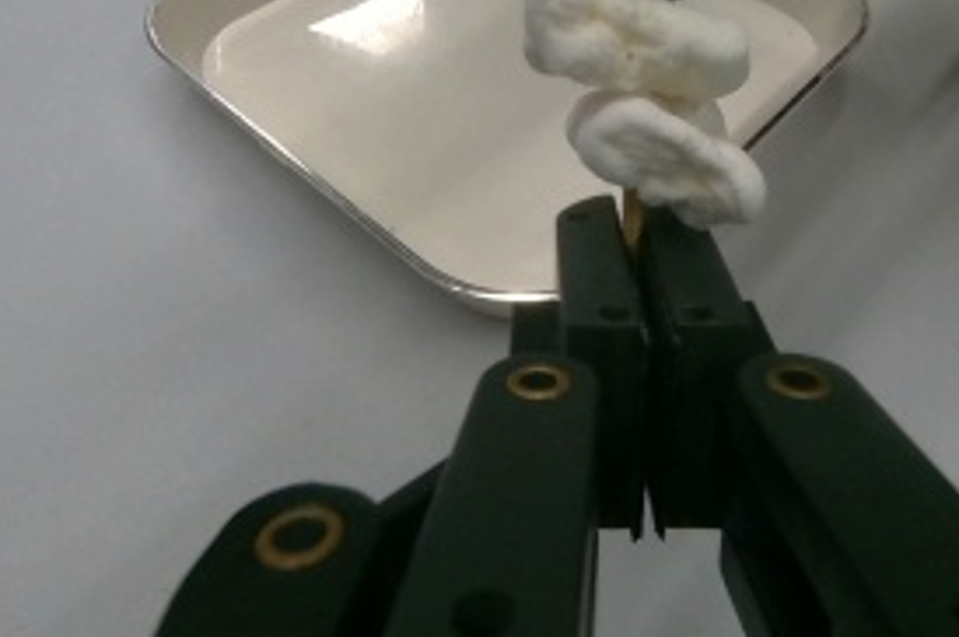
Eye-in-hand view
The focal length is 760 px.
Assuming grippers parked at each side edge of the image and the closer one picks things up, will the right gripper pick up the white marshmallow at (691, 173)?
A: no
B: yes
B: yes
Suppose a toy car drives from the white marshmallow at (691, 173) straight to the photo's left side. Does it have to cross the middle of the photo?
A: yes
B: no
A: yes
